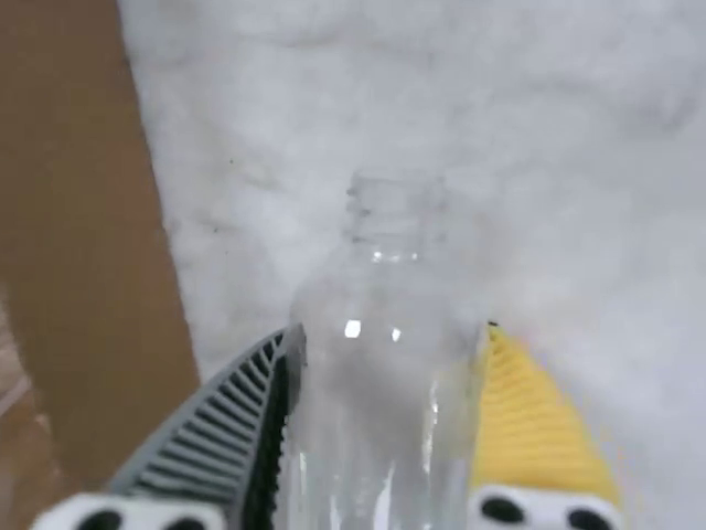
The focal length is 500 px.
Input: What is the depth value of the white tabletop @ <496, 133> in millimeters? Digits only.
Output: 117
Input: What is the depth value of the brown cardboard box @ <76, 221> in millimeters? Digits only.
Output: 125
Input: What is the depth value of the point at <220, 483> in millimeters? Digits only.
Output: 84
